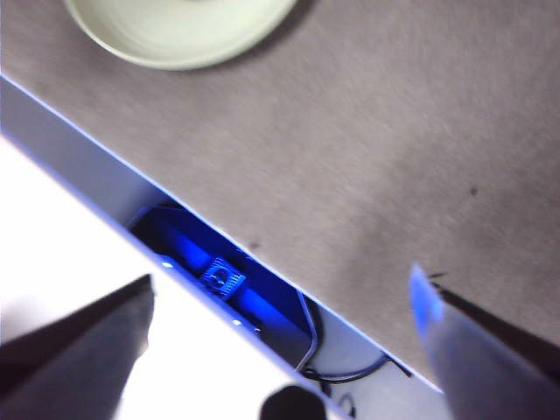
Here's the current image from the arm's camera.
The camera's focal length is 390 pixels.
Say the depth of the surface at (216, 87). Use a full sentence.
The estimated depth of the surface at (216, 87) from the camera is 30.9 cm.
Tell me how far into the scene the surface at (38, 91) sits, measured from the camera. Use a full sentence.
The distance from the camera to the surface at (38, 91) is 32.0 cm.
the depth at the surface at (358, 157)? Use a full sentence.
The surface at (358, 157) lies at roughly 29.4 cm from the camera.
So how far away from us is the surface at (339, 50) in this picture? Use a full sentence.
As far as I can tell, the surface at (339, 50) is 30.4 cm from the camera.
Tell me how far into the scene the surface at (445, 263) sits, measured from the camera. Use a full sentence.
The range from the camera to the surface at (445, 263) is 28.1 cm.
